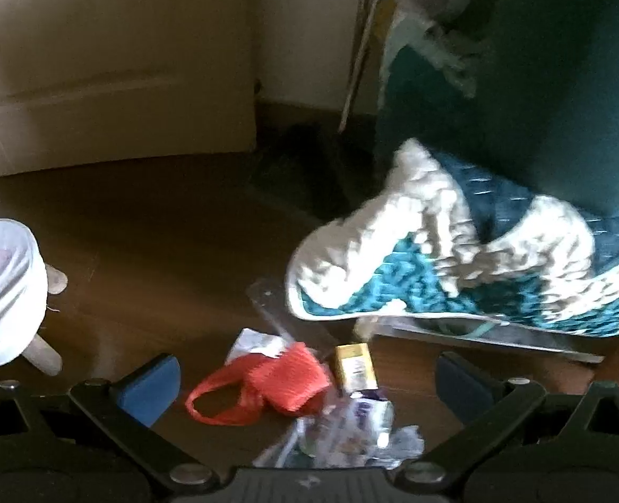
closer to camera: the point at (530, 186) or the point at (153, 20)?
Of the point at (530, 186) and the point at (153, 20), the shallower in depth is the point at (530, 186).

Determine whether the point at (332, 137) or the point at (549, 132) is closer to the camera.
From the camera's viewpoint, the closer of the point at (332, 137) and the point at (549, 132) is the point at (549, 132).

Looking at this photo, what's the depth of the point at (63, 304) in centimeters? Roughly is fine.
The estimated depth of the point at (63, 304) from the camera is 65 cm.

